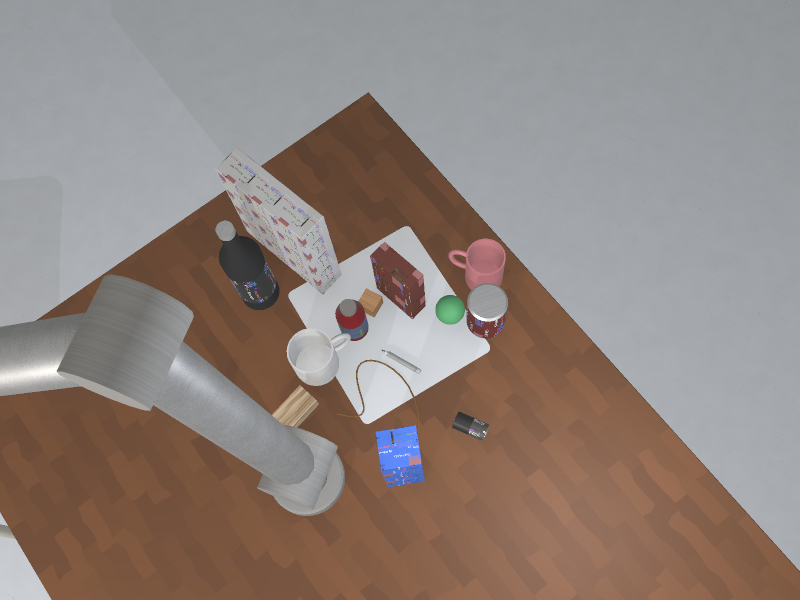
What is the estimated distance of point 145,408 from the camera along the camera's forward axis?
0.95 m

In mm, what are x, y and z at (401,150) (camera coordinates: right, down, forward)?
(3, -311, 1856)

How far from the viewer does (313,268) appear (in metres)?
1.63

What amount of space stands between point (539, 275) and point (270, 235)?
1.17 meters

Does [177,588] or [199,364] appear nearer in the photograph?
[199,364]

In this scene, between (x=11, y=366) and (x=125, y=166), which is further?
(x=125, y=166)

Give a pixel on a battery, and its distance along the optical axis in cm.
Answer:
[470,426], 161.8 cm

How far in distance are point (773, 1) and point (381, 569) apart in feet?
7.70

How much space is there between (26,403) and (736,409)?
1.82 metres

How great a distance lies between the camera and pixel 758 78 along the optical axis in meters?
2.83

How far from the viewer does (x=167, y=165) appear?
283.0 centimetres

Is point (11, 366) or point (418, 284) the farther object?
point (418, 284)

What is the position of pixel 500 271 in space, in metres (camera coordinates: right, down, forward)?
(0.187, -0.053, 1.656)

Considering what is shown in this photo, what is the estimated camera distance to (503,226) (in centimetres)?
269.7

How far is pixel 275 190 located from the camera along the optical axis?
60.42 inches

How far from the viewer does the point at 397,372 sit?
1690mm

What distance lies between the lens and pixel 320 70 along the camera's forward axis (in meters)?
2.92

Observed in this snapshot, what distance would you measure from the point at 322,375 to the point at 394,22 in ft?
5.60
